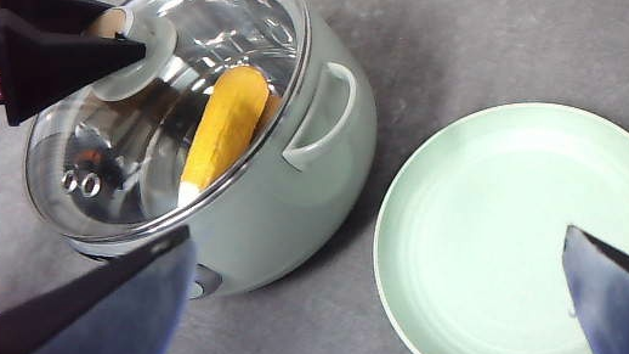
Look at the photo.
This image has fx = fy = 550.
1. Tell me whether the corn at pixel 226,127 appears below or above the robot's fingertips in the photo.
Above
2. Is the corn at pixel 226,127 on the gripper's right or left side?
Left
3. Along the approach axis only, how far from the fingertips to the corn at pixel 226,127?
283 millimeters
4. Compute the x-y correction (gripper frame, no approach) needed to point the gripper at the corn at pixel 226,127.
Left by 119 millimeters / down by 77 millimeters
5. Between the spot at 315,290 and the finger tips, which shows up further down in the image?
The spot at 315,290
